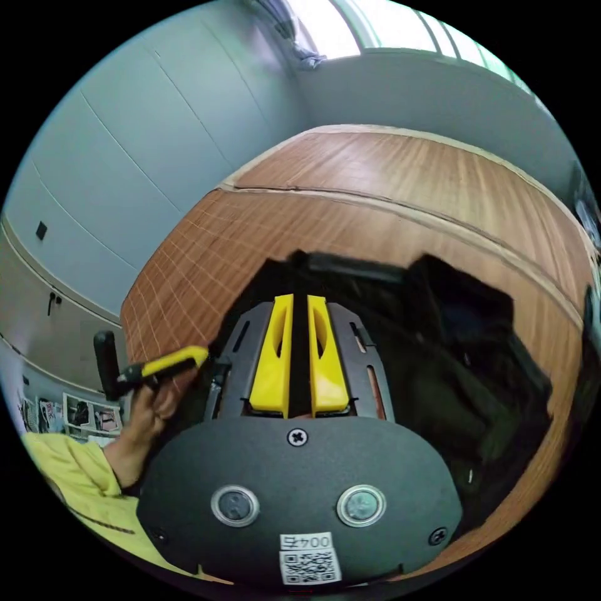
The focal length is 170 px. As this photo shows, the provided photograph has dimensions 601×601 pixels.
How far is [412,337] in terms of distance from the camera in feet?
0.621

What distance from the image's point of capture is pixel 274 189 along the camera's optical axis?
0.508 m

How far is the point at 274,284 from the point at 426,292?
0.230m

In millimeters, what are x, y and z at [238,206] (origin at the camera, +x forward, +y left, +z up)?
(539, 222, 348)

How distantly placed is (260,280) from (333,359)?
0.239 metres

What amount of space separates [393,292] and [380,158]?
538mm

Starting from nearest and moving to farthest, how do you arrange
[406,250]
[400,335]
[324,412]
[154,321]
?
[324,412] < [400,335] < [406,250] < [154,321]

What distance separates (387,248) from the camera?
27.7 centimetres

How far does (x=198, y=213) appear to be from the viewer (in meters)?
0.662

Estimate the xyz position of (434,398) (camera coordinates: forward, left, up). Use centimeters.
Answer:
(14.5, -15.1, -10.6)

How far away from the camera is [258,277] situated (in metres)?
0.293

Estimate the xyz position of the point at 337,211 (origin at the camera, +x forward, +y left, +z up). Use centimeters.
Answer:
(36.7, -8.7, 21.5)

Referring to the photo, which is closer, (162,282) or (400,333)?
(400,333)

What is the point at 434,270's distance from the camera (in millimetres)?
208

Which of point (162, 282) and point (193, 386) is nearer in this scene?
point (193, 386)

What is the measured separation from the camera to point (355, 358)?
0.075 m

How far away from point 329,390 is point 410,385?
0.532 feet

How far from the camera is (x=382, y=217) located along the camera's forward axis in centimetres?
31.2

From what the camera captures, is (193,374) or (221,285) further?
(221,285)

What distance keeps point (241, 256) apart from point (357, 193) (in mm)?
335

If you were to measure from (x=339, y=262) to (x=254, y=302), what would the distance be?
0.504 ft

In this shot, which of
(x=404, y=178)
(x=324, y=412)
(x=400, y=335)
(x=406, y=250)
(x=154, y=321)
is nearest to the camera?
(x=324, y=412)

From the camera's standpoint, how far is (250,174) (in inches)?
26.10
